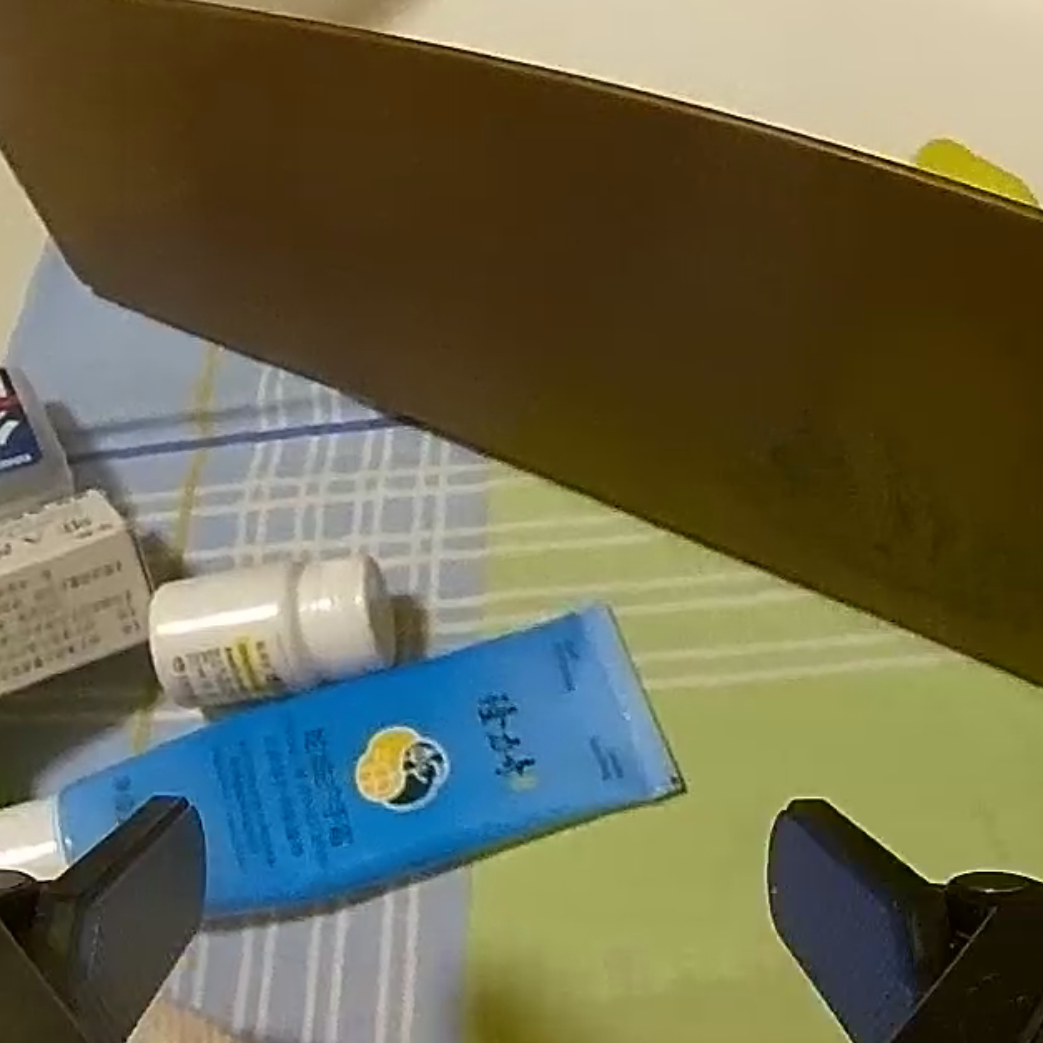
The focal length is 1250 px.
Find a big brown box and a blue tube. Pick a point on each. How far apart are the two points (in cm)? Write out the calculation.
Big brown box: at (494, 75), depth ≈ 17.7 cm
Blue tube: at (346, 787), depth ≈ 24.1 cm
Offset across the image ≈ 12.2 cm
Depth offset = 24.1 - 17.7 = 6.4 cm
Distance = √(offset across the image² + depth offset²) = √(12.2² + 6.4²) = 13.8 cm
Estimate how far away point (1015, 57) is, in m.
0.33
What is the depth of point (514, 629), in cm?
26.4
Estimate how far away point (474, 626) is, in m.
0.27
